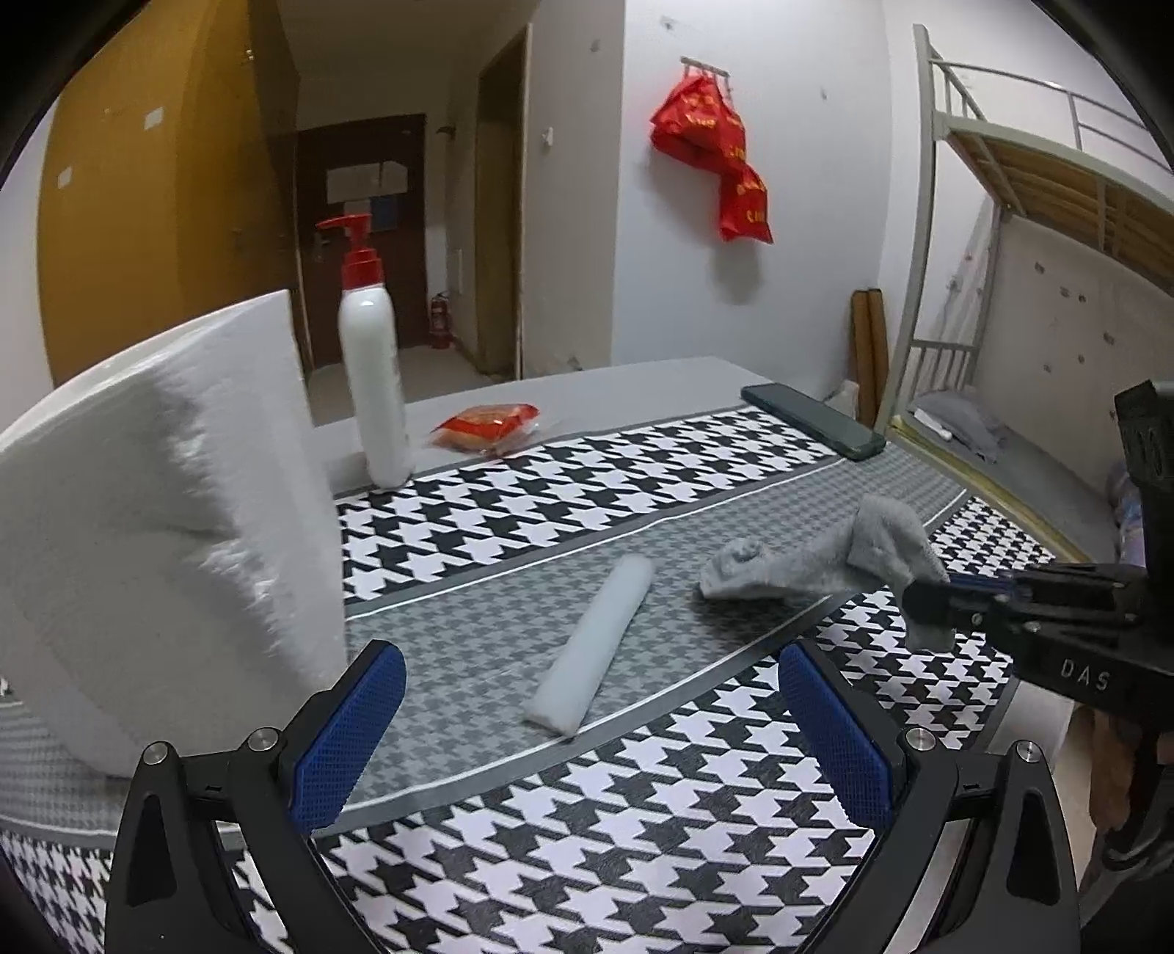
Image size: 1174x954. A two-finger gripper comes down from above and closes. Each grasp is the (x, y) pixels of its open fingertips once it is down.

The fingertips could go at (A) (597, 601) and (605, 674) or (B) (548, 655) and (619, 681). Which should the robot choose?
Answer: B

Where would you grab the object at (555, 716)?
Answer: [[558, 622], [642, 652]]

